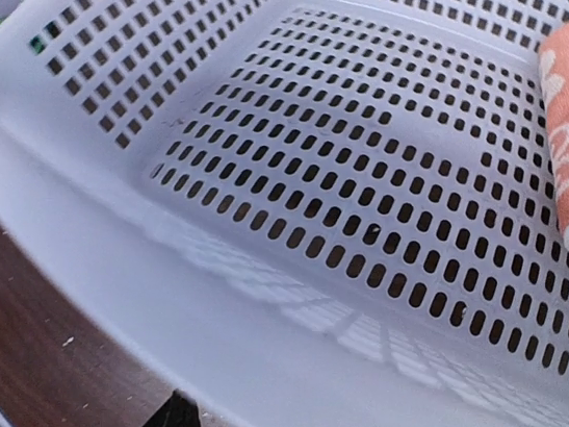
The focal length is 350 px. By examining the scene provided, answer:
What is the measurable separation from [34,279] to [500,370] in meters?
0.349

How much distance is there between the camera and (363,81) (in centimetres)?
24.9

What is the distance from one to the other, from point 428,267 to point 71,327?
0.254 metres

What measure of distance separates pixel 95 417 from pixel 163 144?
0.213 m

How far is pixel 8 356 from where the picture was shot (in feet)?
0.771

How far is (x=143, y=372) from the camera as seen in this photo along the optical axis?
202 millimetres

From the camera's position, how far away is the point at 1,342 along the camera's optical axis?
24.1cm

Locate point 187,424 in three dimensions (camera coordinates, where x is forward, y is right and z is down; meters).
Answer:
(0.086, -0.028, 0.060)

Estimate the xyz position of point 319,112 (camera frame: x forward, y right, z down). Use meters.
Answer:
(0.243, 0.025, -0.071)

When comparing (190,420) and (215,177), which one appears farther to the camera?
(215,177)

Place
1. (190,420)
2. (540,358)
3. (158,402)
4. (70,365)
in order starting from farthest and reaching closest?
1. (70,365)
2. (158,402)
3. (540,358)
4. (190,420)

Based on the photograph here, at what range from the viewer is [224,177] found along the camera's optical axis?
9.23 inches

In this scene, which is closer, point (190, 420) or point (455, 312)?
point (190, 420)

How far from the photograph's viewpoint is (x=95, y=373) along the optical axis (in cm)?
21.0

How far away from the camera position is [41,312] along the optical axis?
235 mm

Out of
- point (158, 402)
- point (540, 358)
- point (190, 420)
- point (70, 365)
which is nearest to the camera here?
point (190, 420)

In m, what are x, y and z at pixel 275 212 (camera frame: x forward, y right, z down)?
(0.219, -0.006, 0.000)

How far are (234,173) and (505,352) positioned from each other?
0.205 m

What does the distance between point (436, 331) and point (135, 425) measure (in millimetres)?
202

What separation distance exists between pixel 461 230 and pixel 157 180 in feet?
0.681

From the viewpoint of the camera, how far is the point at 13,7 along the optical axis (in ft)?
1.385

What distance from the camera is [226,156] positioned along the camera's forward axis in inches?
9.47

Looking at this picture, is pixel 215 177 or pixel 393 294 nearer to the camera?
pixel 393 294
